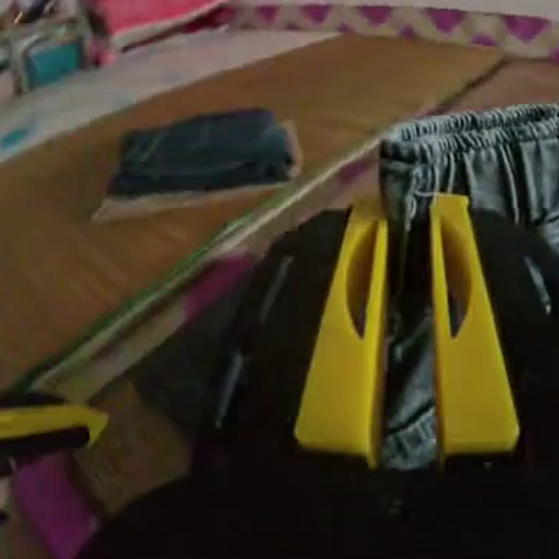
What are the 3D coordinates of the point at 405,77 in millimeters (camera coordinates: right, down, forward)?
(379, -647, 1159)

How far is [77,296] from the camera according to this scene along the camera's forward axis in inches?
24.85

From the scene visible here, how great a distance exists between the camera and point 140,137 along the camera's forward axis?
0.857 m

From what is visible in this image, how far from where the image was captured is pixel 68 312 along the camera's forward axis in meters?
0.611

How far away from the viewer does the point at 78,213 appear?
81.7cm

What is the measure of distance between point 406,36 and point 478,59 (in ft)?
1.721

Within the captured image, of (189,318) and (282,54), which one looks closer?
(189,318)

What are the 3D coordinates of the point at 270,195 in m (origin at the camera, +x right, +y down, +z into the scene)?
(-0.018, -0.146, 0.731)

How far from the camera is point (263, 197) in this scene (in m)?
0.731

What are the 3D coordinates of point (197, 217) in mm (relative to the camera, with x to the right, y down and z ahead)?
(-146, -103, 723)

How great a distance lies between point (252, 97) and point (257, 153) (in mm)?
539

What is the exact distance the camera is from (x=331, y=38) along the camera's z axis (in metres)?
1.757

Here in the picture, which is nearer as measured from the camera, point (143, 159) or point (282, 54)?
point (143, 159)

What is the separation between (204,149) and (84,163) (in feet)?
1.380

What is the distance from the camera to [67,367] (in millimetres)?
540

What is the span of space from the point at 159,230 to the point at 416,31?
157.2 centimetres

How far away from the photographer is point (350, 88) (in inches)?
44.46

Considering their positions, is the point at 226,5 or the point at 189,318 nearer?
the point at 189,318

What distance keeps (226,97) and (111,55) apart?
1345 millimetres

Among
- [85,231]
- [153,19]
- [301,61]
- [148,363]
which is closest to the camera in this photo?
[148,363]

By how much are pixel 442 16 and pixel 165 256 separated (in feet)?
5.270

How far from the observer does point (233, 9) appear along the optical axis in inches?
88.89

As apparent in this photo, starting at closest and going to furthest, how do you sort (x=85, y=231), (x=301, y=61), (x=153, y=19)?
1. (x=85, y=231)
2. (x=301, y=61)
3. (x=153, y=19)
